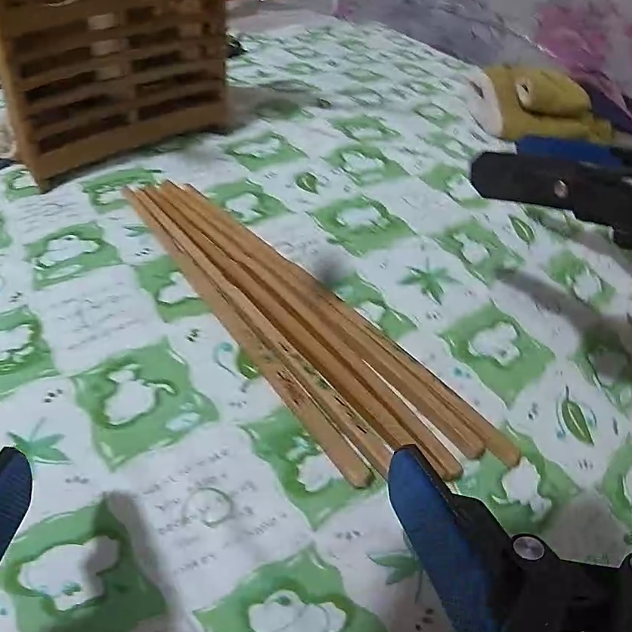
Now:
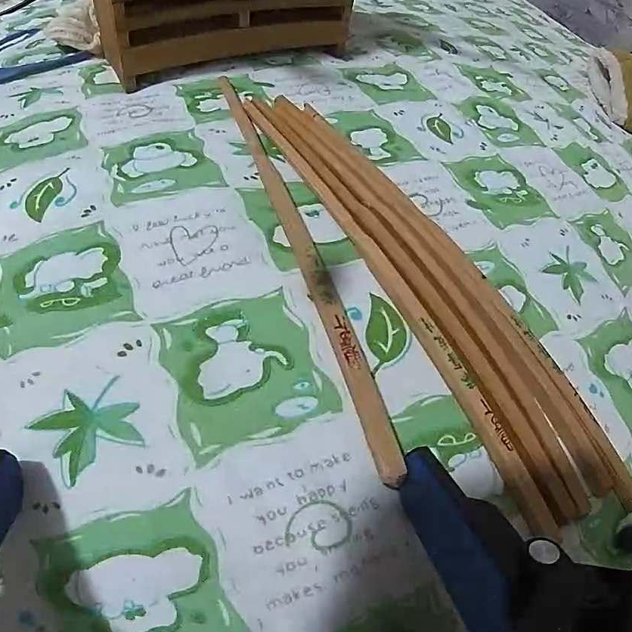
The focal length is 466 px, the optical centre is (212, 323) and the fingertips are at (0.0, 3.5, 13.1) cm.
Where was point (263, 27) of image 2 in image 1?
[151, 120]
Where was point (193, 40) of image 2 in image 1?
[92, 140]
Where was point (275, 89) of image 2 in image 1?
[163, 174]
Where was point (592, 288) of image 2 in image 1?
[453, 288]
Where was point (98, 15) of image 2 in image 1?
[13, 126]
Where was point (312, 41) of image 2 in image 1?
[195, 124]
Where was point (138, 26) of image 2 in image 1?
[46, 135]
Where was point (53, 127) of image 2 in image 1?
out of view
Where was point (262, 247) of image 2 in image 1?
[151, 307]
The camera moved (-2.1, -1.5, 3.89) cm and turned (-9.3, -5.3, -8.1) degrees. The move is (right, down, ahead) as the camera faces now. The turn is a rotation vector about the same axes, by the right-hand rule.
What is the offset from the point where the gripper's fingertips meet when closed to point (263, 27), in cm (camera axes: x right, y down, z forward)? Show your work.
In image 1: (151, 120)
Lens distortion: too large to triangulate
Depth by eye ≈ 21.6 cm
Right of the camera ≈ 2.8 cm
Down from the camera ≈ -16.1 cm
From the fingertips = (right, down, depth) − fingertips = (2.8, -16.1, 21.6) − (0.0, 3.5, 13.1) = (2.8, -19.6, 8.5) cm
Between the fingers? no
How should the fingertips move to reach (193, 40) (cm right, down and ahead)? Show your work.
In image 1: (92, 140)
Lens distortion: too large to triangulate
Depth by eye ≈ 21.0 cm
Right of the camera ≈ -1.0 cm
Down from the camera ≈ -14.7 cm
From the fingertips = (right, down, depth) − fingertips = (-1.0, -14.7, 21.0) − (0.0, 3.5, 13.1) = (-1.0, -18.2, 7.9) cm
Between the fingers? no
